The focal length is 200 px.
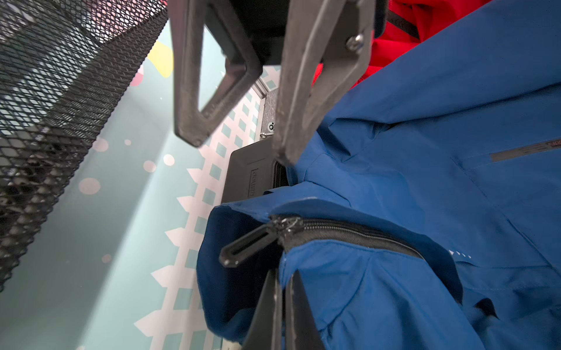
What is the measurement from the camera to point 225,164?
50.3 cm

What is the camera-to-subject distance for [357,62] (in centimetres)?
8.9

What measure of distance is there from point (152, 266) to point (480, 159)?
1.662 feet

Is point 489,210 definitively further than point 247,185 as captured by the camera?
No

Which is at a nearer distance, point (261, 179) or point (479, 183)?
point (479, 183)

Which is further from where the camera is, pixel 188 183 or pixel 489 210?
pixel 188 183

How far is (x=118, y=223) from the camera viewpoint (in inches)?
11.33

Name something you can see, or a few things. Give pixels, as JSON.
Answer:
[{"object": "zipper slider", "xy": [286, 226]}]

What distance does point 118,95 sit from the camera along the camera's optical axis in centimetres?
16.4

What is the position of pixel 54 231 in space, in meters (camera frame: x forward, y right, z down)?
(0.234, -0.274, 0.069)

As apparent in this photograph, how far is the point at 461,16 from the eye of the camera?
308 millimetres

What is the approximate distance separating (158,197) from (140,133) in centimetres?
10.9

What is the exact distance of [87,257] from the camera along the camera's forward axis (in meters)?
0.253

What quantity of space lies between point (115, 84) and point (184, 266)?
30.5cm

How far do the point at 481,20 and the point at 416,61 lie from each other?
84mm

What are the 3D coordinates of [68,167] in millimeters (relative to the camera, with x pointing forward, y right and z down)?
(129, -141, -1)

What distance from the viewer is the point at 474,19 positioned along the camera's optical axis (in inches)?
10.19

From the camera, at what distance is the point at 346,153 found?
12.76 inches
